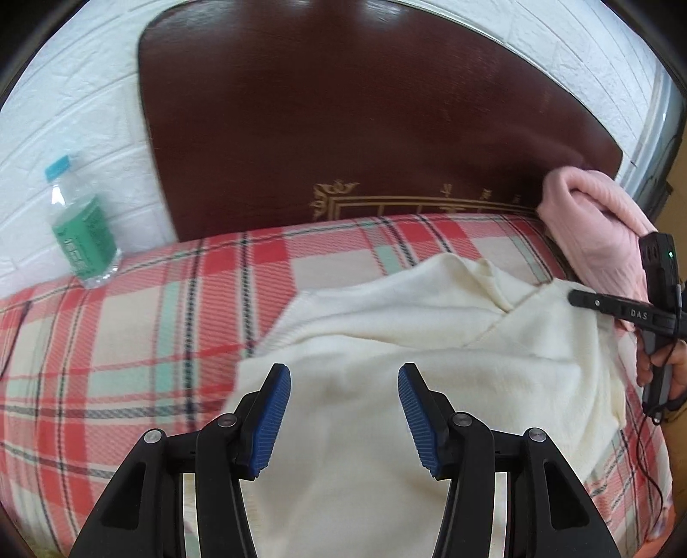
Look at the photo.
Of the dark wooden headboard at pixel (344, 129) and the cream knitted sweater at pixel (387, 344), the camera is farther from the dark wooden headboard.
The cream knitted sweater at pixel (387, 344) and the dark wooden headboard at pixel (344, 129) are 19 centimeters apart.
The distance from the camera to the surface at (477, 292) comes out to 22 centimeters.
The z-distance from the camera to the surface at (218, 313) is 19 centimeters.
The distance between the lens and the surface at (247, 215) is 26 centimeters.
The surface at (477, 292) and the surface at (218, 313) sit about 23 centimeters from each other.
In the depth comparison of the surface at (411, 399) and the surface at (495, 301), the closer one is the surface at (411, 399).
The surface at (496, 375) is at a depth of 15 centimeters.
